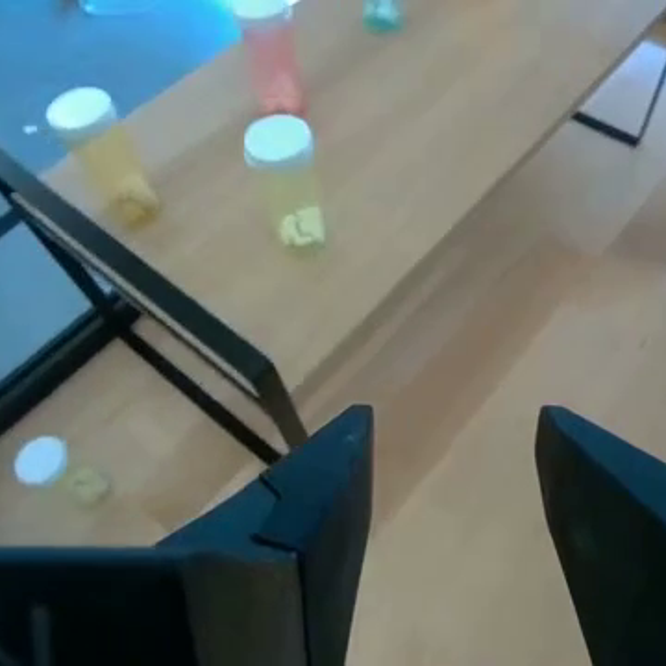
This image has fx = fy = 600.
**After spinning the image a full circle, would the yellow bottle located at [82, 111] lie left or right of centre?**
Left.

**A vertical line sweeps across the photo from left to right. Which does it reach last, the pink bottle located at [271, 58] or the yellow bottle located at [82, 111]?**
The pink bottle.

